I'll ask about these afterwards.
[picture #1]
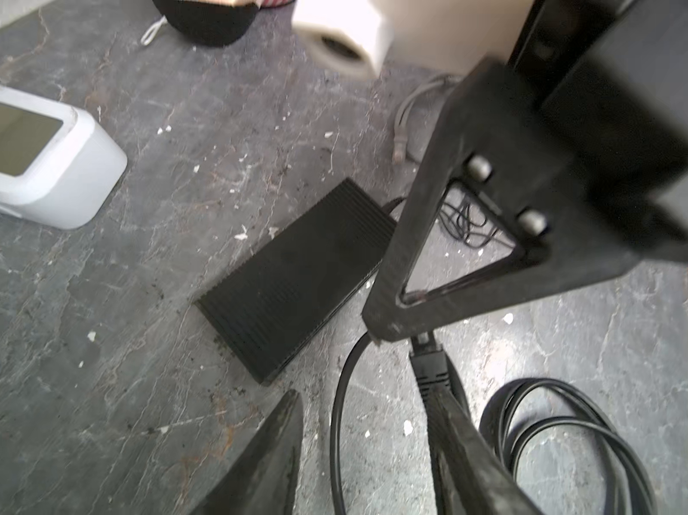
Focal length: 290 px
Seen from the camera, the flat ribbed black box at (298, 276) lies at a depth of 8.0 inches.
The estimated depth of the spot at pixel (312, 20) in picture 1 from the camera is 4.0 inches.
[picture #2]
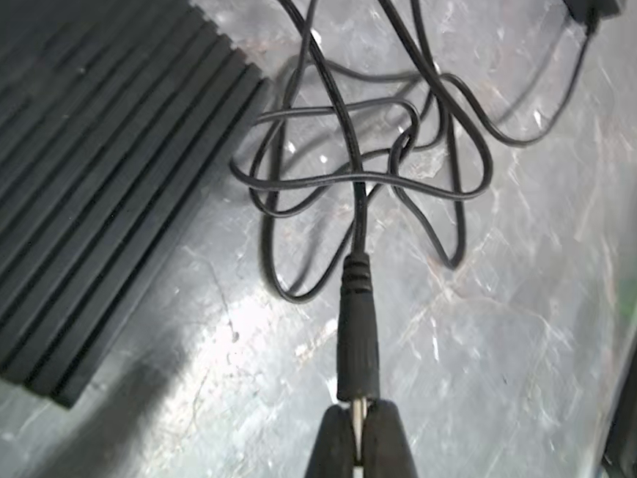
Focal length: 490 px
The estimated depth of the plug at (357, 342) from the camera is 3.7 inches.
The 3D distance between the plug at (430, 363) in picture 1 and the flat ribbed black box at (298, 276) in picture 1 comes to 4.5 inches.
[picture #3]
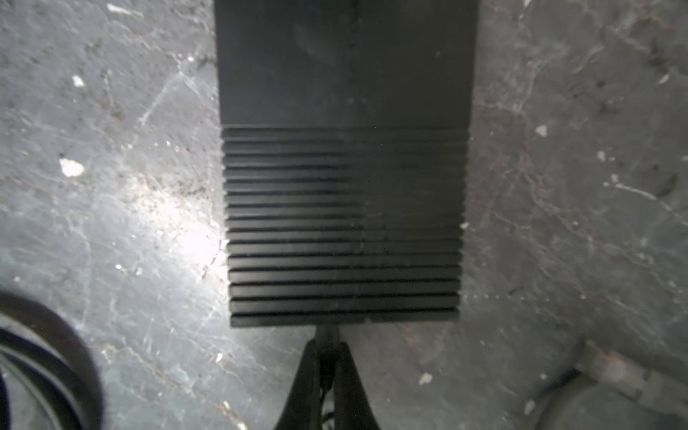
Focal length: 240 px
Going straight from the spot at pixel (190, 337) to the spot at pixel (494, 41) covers 6.1 inches.
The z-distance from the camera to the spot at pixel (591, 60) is 3.5 inches.
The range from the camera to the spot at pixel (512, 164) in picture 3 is 3.6 inches.
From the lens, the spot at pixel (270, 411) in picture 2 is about 5.5 inches away.
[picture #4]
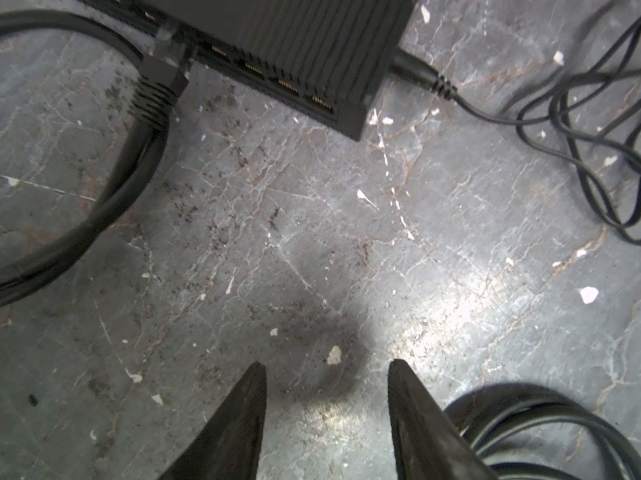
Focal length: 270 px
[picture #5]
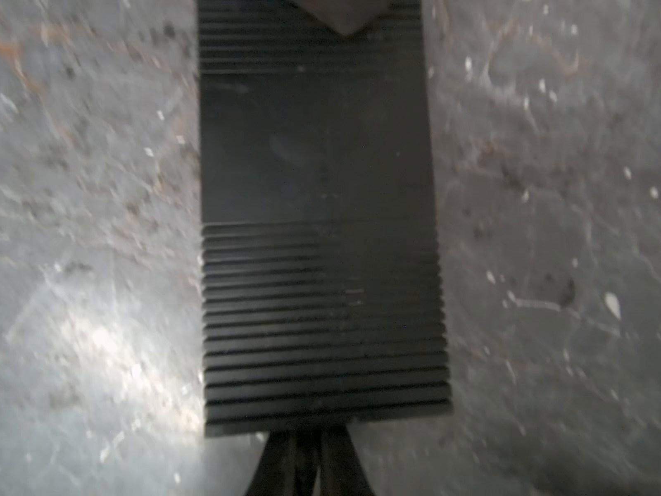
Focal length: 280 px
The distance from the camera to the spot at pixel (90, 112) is 3.7 inches.
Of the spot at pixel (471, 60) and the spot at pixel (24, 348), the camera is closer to the spot at pixel (24, 348).
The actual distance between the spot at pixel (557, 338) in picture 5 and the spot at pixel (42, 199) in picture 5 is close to 7.6 inches.
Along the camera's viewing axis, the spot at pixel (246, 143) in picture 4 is 4.5 inches out.
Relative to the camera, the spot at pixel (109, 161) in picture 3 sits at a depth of 3.4 inches.
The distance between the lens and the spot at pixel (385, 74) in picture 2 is 6.4 inches.
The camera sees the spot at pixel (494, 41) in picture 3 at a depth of 3.4 inches.
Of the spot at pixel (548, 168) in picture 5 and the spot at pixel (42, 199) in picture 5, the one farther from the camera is the spot at pixel (548, 168) in picture 5.
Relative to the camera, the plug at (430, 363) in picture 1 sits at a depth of 4.4 inches.
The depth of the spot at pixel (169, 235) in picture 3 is 3.5 inches.
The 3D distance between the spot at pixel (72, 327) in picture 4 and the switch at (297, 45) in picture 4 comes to 5.5 inches.
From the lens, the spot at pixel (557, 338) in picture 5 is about 4.4 inches away.
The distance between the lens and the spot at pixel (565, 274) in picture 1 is 3.0 inches.
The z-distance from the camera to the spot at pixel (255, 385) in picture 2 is 5.4 inches.
